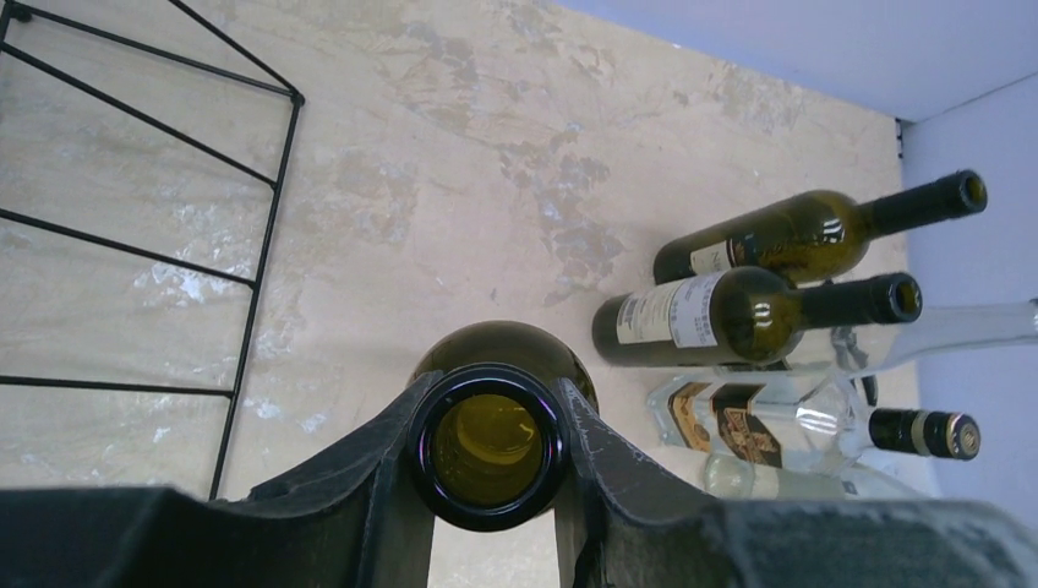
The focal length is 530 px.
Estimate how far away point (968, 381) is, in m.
0.726
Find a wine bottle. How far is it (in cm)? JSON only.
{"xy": [795, 423], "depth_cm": 38.5}
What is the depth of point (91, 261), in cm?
38.9
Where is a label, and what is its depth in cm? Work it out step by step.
Pixel: (747, 437)
Endpoints: (734, 384), (755, 462)
Apparent size = √((755 - 734)² + (462 - 384)²) = 81 px
True size ≈ 6.6 cm
Distance = focal length × true size / apparent size = 530 × 6.6 / 81 = 43.2 cm
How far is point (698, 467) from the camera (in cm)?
57.4
